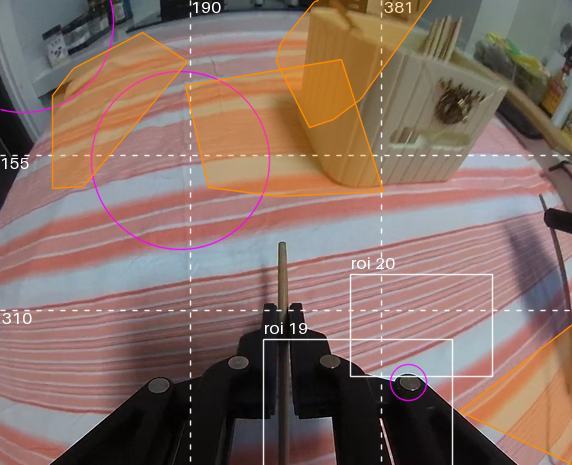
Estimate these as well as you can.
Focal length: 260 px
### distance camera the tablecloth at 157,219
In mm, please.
180

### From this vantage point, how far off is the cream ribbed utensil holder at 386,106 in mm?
143

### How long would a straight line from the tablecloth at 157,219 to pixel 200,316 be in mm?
84

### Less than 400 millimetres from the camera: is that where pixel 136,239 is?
yes

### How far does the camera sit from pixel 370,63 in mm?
122

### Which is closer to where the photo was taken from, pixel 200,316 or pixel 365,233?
pixel 200,316

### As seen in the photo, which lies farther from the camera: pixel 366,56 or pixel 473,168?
pixel 473,168

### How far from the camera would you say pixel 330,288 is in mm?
163

